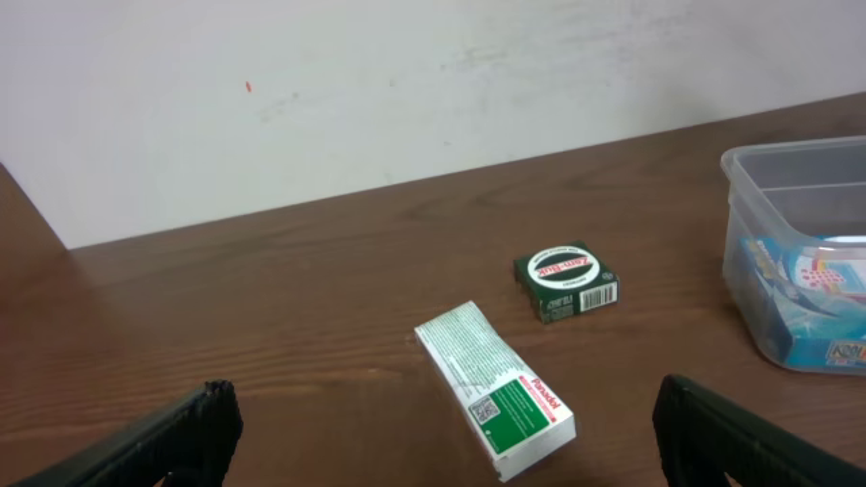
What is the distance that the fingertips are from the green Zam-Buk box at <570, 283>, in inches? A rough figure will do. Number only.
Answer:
10
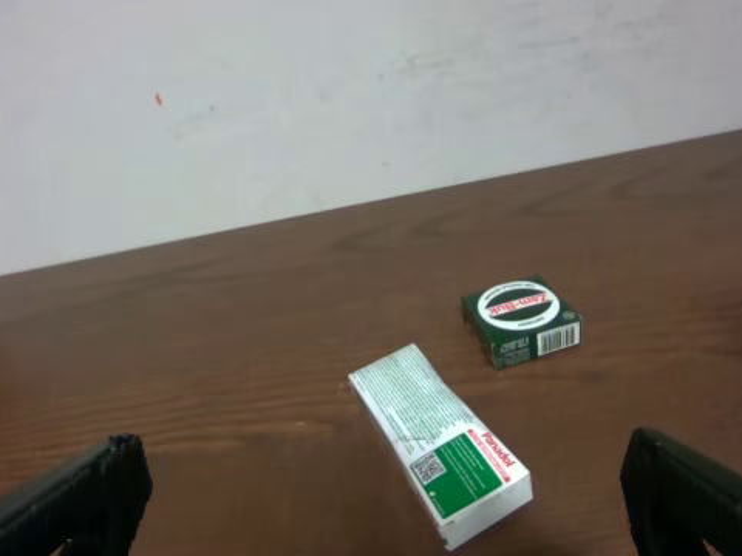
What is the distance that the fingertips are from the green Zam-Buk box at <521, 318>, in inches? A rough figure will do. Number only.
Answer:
10
